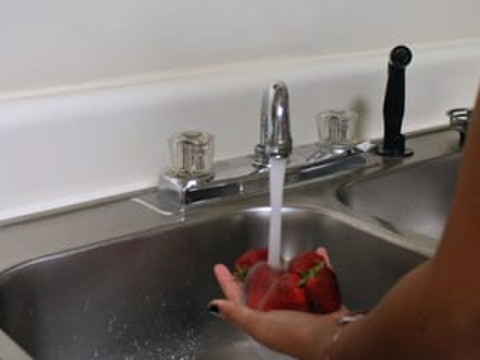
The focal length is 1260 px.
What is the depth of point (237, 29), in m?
1.34
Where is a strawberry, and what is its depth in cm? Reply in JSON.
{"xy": [317, 282], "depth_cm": 108.6}
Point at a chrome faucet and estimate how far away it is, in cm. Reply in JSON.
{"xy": [255, 165], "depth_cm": 130.6}
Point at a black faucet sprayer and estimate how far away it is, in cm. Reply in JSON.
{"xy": [395, 104], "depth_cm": 140.6}
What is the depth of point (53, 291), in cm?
112.9
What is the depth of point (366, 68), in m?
1.45
